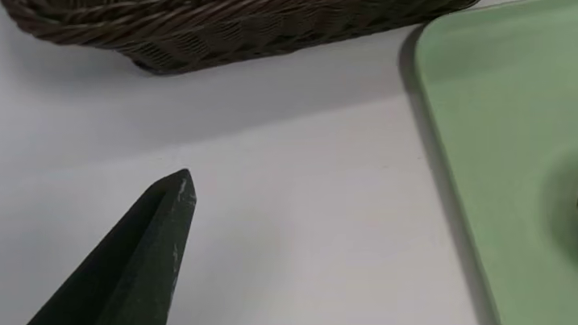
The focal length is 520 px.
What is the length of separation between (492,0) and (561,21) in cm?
4.9

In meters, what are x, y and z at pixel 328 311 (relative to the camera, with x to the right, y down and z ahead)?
(0.022, 0.083, 0.284)

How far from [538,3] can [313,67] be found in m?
0.158

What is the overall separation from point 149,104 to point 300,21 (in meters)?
0.110

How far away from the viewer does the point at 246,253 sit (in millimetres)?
300

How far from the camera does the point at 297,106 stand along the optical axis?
334 millimetres

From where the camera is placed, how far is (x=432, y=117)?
1.042ft

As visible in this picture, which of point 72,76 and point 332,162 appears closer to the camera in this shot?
point 332,162

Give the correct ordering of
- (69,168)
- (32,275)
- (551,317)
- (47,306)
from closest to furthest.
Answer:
(47,306)
(551,317)
(32,275)
(69,168)

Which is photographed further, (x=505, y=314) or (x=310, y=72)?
(x=310, y=72)

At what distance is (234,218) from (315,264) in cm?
5.4

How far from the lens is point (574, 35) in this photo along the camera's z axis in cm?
33.9

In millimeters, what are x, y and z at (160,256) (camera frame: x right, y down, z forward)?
(-24, 18, 100)

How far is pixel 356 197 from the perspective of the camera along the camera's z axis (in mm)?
308

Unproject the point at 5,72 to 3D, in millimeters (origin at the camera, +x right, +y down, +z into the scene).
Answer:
(-179, -57, 356)

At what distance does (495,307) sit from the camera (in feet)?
0.894

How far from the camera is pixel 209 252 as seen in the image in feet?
0.991

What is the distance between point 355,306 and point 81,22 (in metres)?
0.195

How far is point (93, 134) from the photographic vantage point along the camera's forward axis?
33.5 cm

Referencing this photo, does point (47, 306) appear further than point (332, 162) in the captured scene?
No

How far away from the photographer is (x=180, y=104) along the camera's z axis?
0.340 metres

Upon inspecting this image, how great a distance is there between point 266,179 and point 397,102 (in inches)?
3.83

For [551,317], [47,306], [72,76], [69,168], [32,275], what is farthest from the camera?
[72,76]
